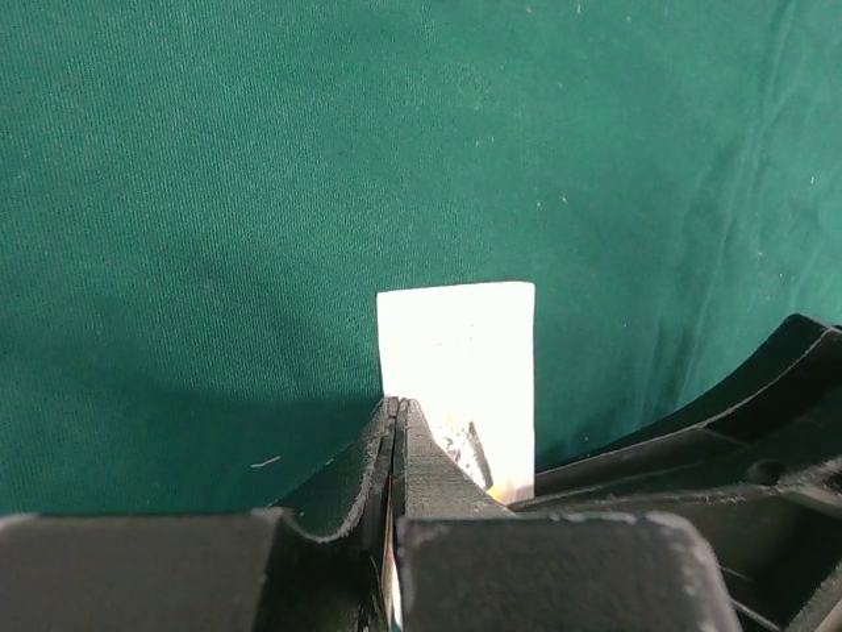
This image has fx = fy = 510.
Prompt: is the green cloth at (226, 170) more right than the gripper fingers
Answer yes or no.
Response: no

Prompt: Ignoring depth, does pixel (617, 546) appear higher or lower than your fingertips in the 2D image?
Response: lower

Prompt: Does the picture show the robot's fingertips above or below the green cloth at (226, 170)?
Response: below

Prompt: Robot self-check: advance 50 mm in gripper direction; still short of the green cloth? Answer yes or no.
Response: no

